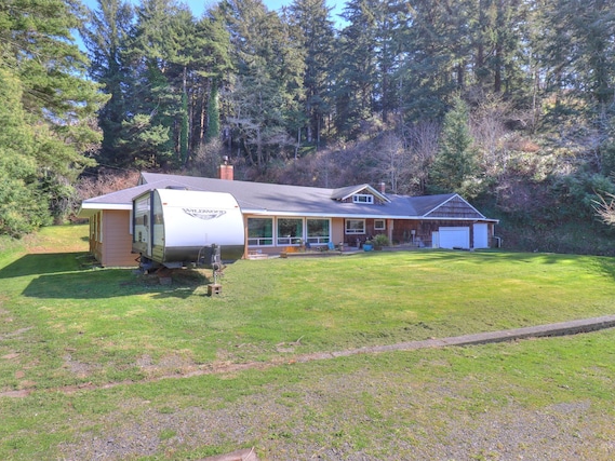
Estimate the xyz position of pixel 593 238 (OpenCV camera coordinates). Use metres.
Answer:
(19.03, 0.50, 23.54)

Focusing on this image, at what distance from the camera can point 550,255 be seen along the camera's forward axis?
18.4 m

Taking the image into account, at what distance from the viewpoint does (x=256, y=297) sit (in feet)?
28.3

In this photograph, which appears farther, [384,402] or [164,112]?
[164,112]

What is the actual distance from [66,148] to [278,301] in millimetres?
18059

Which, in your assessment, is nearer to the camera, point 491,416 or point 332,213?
point 491,416

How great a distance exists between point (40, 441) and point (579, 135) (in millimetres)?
34940

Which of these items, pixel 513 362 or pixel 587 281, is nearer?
pixel 513 362

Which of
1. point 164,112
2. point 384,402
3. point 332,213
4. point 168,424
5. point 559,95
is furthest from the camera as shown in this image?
point 164,112

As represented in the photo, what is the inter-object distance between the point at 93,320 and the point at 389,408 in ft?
19.1

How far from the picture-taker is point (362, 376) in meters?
4.40

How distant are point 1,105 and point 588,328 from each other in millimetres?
19352

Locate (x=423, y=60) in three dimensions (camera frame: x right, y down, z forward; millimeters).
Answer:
(11663, -17196, 35233)

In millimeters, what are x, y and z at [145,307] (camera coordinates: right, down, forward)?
(-3636, 1716, 7567)

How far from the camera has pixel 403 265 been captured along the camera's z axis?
14.1 m

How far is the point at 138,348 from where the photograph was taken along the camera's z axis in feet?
16.9

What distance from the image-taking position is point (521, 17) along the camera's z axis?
32.3m

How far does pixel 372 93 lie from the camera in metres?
42.6

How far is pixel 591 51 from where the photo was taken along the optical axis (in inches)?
1099

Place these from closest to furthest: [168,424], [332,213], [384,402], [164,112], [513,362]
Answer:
[168,424]
[384,402]
[513,362]
[332,213]
[164,112]

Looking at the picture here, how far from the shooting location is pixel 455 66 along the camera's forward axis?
3633 centimetres

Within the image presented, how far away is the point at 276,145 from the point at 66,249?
23.7m

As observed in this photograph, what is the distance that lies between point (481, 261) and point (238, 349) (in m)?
13.2
